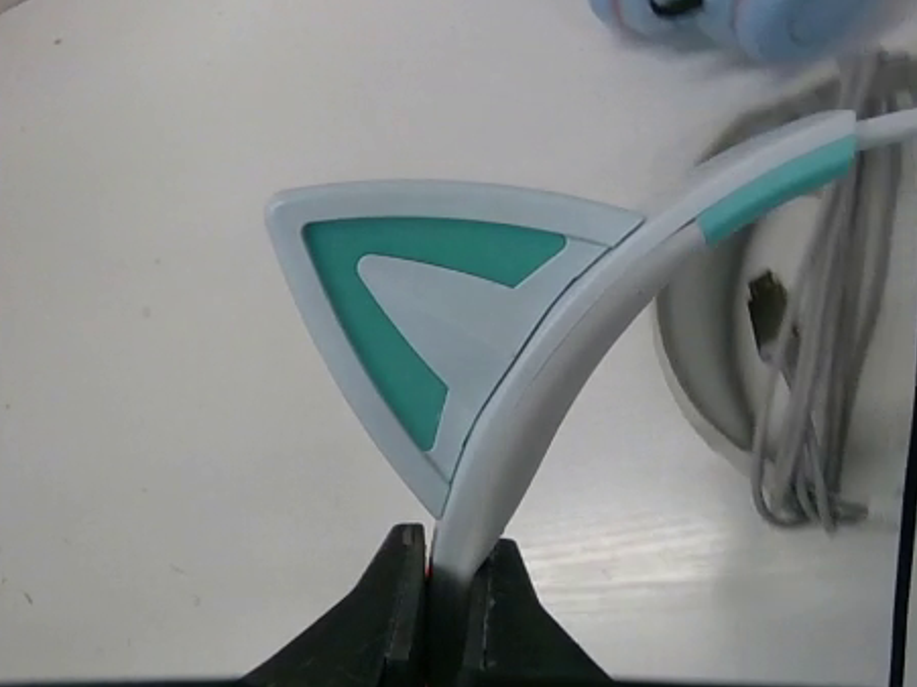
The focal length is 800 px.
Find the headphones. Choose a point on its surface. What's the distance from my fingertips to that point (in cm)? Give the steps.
Where the fingertips would meet: at (457, 548), depth ≈ 14.9 cm
Headphones: at (777, 13), depth ≈ 32.4 cm
Forward = object depth − fingertip depth = 32.4 − 14.9 = 17.5 cm
Right of the fingertips ≈ 12.4 cm
Down from the fingertips ≈ -19.9 cm
Distance = √(forward² + right² + down²) = √(17.5² + 12.4² + (-19.9)²) = 29.3 cm
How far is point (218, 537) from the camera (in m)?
0.463
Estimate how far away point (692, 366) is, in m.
0.336
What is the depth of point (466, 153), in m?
0.434
